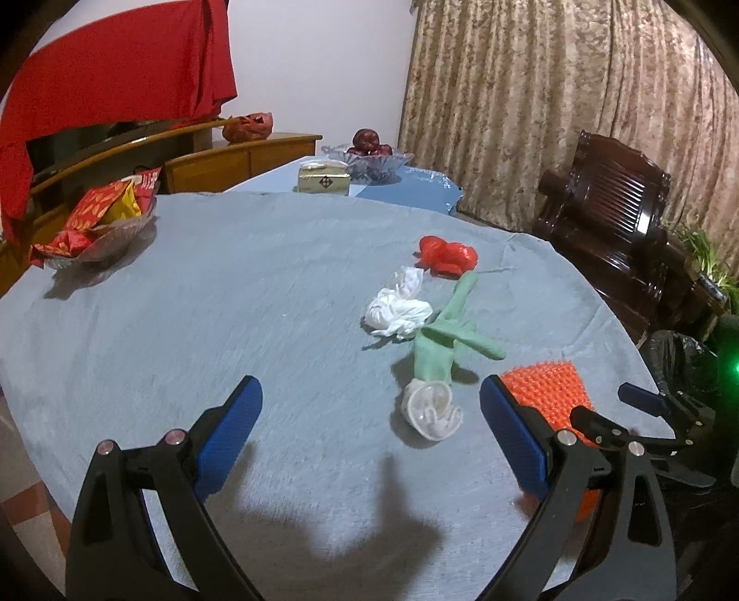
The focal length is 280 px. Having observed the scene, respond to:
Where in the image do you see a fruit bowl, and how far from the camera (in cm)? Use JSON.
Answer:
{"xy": [370, 160], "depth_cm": 66.9}

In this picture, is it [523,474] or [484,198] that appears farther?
[484,198]

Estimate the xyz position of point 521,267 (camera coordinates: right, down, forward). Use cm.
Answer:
(24.1, -5.9, 41.2)

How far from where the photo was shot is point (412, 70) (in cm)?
191.0

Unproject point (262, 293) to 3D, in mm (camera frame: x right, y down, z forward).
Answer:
(-125, -12, 309)

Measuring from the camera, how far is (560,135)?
1.405m

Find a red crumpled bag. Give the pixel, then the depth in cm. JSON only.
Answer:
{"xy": [446, 257], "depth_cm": 35.0}

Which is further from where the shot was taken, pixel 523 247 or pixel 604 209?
pixel 604 209

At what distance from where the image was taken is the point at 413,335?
0.871 ft

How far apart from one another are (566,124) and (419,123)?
4.248ft

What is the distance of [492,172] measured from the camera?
1.942 metres

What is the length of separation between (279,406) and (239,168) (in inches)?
49.12

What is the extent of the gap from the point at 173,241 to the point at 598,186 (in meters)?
2.065

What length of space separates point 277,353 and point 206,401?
79 mm

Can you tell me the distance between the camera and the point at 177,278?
0.318 metres

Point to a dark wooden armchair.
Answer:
[614,231]

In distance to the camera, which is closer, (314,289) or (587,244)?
(314,289)

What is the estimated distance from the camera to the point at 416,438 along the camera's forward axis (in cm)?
18.9

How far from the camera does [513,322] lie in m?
0.300

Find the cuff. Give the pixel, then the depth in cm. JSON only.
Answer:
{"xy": [432, 409], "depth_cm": 17.9}

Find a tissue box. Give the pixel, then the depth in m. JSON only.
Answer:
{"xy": [324, 178], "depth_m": 0.582}

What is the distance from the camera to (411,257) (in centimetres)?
40.1

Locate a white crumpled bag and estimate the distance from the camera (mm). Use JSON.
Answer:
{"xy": [397, 315], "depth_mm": 260}
